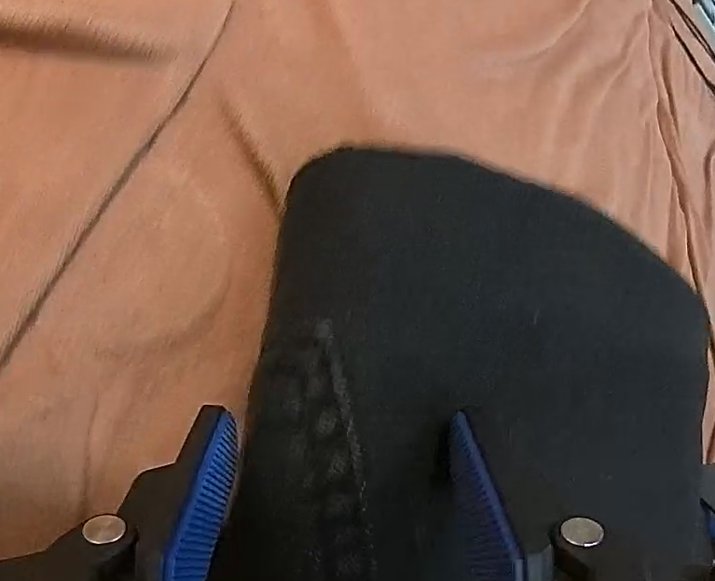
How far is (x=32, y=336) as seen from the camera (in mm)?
106

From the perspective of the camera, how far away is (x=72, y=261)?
11.5 cm

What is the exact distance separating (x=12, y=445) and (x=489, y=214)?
125 millimetres

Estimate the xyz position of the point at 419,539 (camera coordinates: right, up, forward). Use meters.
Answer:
(0.013, -0.052, 0.111)

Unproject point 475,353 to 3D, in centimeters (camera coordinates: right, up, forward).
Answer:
(2.8, -1.5, 13.3)

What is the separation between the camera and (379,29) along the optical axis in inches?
7.71

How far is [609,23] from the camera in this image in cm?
36.0

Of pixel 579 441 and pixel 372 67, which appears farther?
pixel 372 67

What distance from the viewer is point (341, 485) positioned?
4.16 inches

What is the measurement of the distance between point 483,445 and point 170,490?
56 mm

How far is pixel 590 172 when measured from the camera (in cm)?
26.9

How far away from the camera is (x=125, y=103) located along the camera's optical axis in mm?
128

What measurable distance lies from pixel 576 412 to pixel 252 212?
10.5 centimetres

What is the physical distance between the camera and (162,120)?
0.445 ft

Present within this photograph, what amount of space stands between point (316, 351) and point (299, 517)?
3.3cm

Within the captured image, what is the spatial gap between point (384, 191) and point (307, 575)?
0.281ft

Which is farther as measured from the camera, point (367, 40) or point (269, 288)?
point (367, 40)

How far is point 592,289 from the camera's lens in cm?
16.1

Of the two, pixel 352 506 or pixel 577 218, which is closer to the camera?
pixel 352 506

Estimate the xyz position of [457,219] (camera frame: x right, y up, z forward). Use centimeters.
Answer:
(2.5, 1.7, 13.9)

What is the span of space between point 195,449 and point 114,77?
9.3 cm

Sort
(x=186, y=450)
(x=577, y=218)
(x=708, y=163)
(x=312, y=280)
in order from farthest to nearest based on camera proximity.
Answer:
1. (x=708, y=163)
2. (x=577, y=218)
3. (x=312, y=280)
4. (x=186, y=450)

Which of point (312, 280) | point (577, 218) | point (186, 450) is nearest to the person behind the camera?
point (186, 450)
